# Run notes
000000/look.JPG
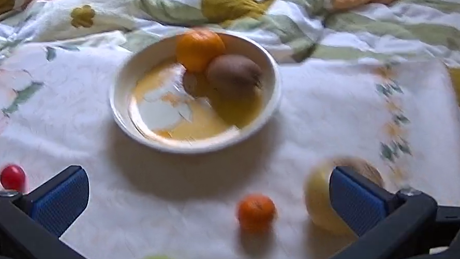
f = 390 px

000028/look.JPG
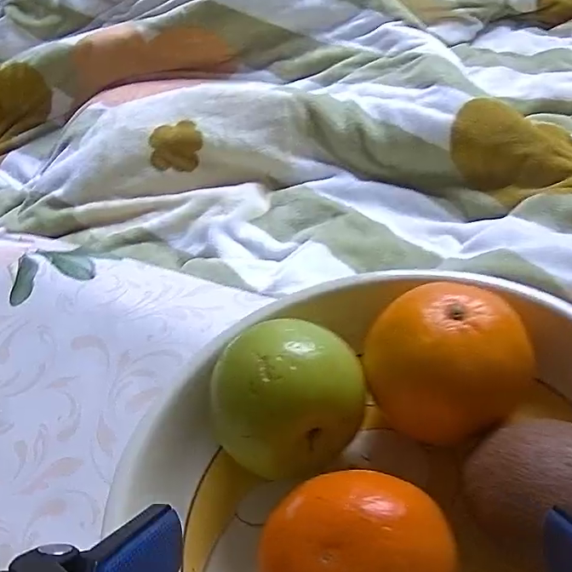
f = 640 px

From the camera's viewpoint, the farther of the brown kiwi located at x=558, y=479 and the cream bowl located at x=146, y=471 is the cream bowl.
